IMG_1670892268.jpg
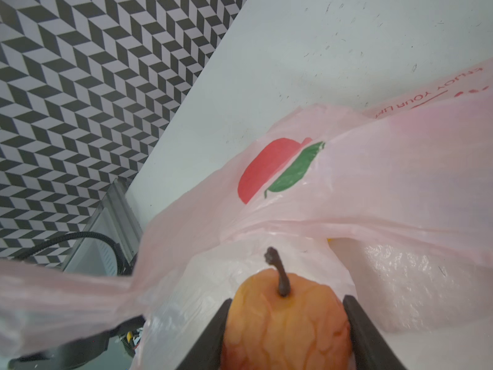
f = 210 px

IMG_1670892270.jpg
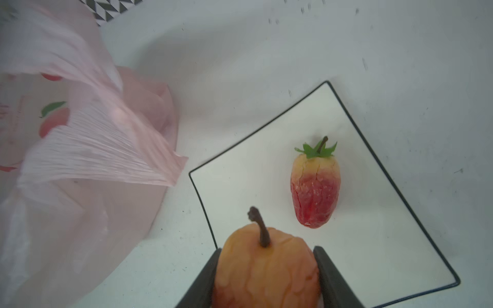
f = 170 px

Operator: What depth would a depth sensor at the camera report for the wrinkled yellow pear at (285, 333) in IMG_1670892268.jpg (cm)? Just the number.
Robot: 6.8
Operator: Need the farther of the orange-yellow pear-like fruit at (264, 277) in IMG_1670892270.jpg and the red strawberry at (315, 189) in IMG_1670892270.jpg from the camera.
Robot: red strawberry
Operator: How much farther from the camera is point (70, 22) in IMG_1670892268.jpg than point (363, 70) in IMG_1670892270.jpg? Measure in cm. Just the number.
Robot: 15.3
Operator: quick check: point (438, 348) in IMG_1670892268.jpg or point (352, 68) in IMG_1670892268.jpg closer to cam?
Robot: point (438, 348) in IMG_1670892268.jpg
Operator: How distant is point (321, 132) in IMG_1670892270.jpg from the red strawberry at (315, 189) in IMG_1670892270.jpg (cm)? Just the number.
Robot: 8.0
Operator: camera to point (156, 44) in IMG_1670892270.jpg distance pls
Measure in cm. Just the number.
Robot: 34.8
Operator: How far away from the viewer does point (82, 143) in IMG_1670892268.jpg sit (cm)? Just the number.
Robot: 48.4
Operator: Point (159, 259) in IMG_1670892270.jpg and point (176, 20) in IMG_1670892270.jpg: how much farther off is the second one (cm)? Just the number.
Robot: 8.6
